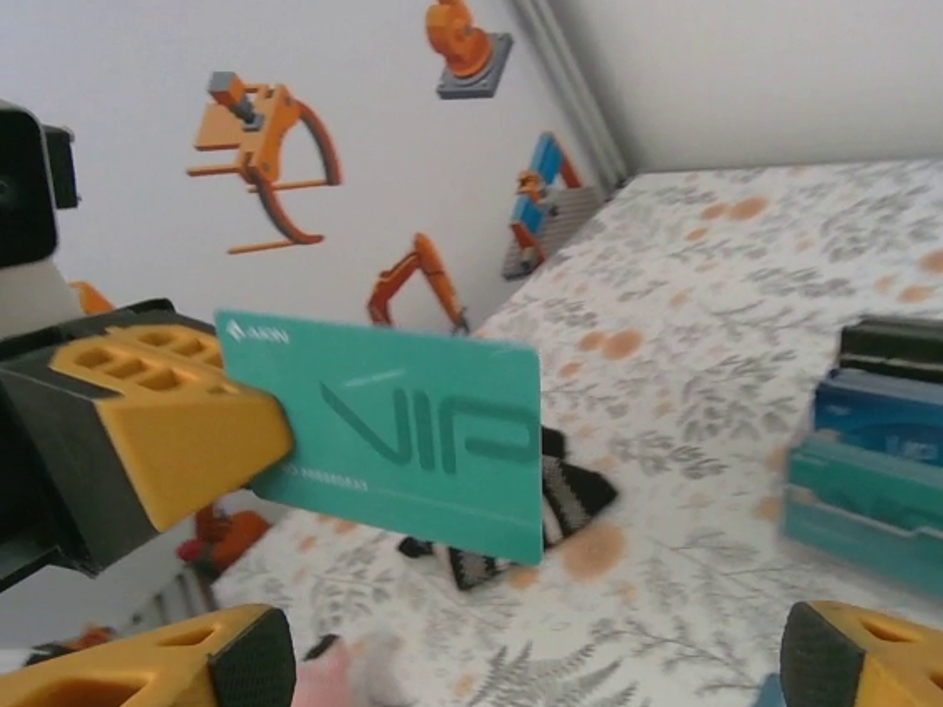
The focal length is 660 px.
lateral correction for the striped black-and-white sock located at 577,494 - Right.
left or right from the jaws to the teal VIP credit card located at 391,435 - Left.
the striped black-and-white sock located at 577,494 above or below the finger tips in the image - Above.
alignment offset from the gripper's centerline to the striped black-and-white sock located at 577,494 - 31 mm to the right, 203 mm down.
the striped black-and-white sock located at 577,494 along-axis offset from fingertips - 329 mm.
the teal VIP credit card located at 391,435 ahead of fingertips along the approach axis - 65 mm.
